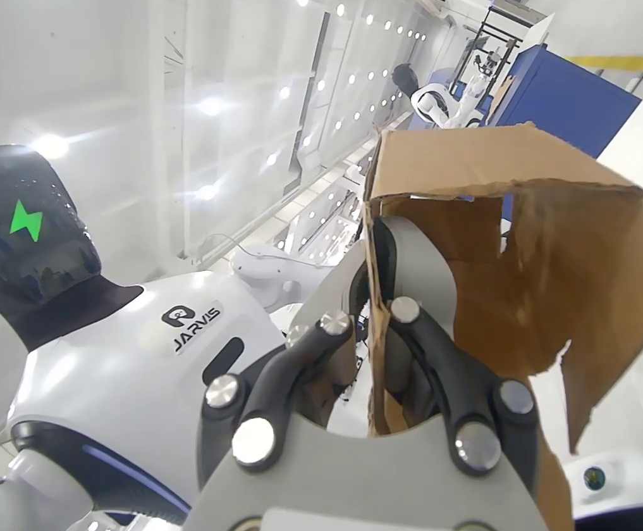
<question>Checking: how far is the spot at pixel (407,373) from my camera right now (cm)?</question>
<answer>8.7 centimetres</answer>
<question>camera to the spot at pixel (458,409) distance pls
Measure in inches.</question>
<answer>2.5 inches</answer>
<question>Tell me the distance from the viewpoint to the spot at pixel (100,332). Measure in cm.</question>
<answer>39.0 centimetres</answer>
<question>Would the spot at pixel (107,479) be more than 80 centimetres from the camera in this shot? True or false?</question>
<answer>False</answer>
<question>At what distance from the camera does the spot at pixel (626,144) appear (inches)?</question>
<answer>17.5 inches</answer>
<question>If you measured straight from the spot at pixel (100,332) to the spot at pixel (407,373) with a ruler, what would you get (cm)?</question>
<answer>42.0 centimetres</answer>
